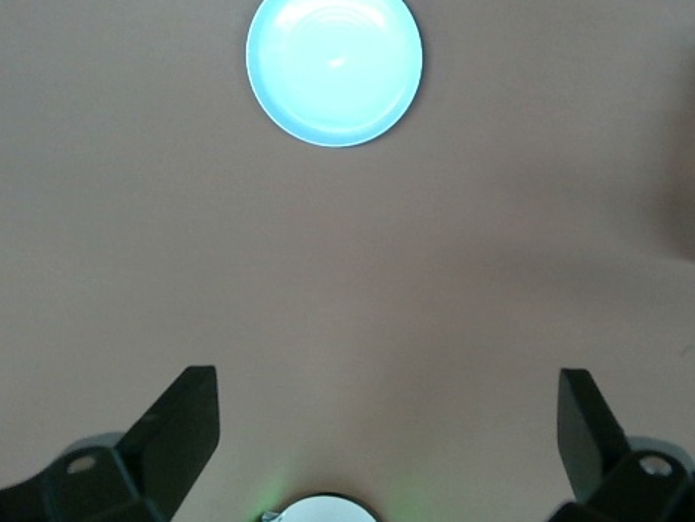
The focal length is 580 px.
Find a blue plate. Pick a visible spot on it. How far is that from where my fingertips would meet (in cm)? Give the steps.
Where the fingertips would meet: pixel (387, 400), depth ≈ 16.4 cm
Blue plate: pixel (334, 48), depth ≈ 61.3 cm
Forward = object depth - fingertip depth = 61.3 - 16.4 = 44.9 cm
Right of the fingertips ≈ -8.4 cm
Down from the fingertips ≈ -20.4 cm
Straight-line distance = √(forward² + right² + down²) = √(44.9² + (-8.4)² + (-20.4)²) = 50.0 cm
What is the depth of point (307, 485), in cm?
72.5
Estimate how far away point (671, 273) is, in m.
0.662
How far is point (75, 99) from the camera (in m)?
0.637
